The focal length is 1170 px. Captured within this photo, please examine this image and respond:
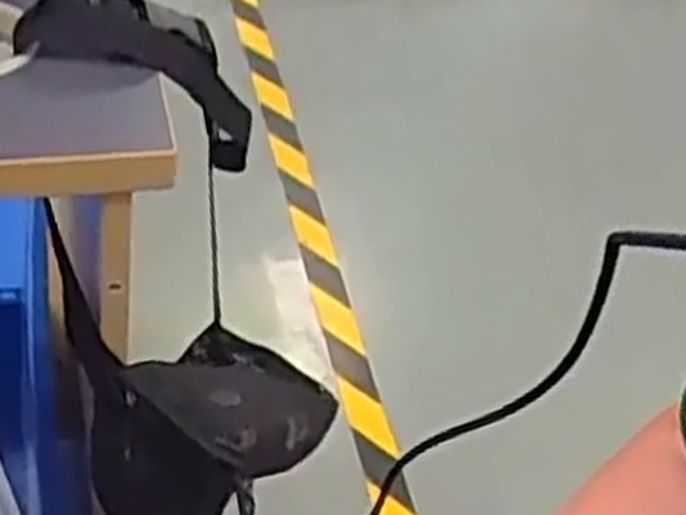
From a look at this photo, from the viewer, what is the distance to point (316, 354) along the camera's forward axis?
1.49 m

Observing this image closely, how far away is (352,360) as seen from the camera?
4.887 feet

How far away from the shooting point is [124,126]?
0.60m

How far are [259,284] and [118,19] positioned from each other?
3.197 feet

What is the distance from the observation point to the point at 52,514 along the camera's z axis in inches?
44.84

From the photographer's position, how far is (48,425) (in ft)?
3.76

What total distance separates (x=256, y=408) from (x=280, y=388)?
28 millimetres

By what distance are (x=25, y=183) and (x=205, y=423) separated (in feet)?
0.80

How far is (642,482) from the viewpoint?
41.4cm

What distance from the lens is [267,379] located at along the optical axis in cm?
77.3

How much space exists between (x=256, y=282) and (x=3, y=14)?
3.154 feet

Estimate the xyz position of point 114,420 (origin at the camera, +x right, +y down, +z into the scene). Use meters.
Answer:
(-0.133, 0.095, 0.670)

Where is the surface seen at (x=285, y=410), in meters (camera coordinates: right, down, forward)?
(-0.038, 0.099, 0.760)

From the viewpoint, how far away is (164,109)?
0.60 meters

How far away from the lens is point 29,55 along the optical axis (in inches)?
22.42

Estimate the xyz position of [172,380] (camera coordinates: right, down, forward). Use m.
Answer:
(-0.107, 0.077, 0.724)
